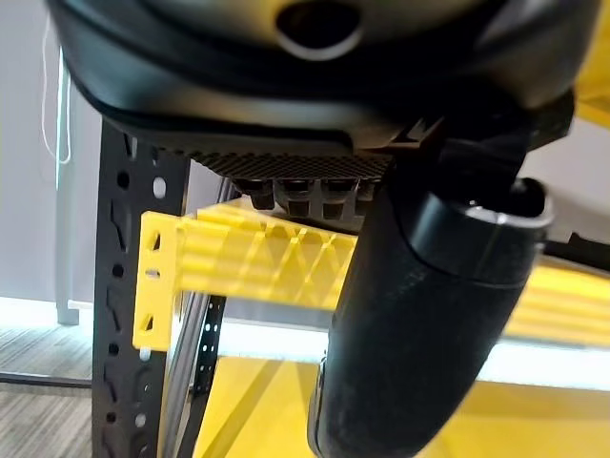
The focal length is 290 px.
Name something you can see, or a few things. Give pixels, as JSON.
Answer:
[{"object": "yellow beam", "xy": [239, 266]}]

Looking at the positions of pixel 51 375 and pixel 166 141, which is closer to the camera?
pixel 166 141

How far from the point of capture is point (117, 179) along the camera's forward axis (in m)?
0.212

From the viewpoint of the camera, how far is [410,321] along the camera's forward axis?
62 mm

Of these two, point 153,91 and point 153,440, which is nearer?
point 153,91

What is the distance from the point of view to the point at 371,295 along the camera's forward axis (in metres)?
0.066

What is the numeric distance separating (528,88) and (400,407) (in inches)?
2.85

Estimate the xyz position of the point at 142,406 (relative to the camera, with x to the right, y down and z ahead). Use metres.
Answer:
(-0.151, 0.144, 0.248)

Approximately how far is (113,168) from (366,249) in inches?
8.75

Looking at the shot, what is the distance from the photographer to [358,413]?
0.075m

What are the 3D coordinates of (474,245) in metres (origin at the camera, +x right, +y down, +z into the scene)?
(0.029, 0.001, 0.053)

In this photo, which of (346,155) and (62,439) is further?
(62,439)

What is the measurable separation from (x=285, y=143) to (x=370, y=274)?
0.112 feet

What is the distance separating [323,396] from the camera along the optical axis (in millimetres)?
82

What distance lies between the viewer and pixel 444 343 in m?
0.062

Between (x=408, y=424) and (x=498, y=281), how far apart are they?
0.043 meters

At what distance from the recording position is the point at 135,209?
21.2 centimetres

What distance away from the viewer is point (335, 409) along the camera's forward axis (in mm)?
78
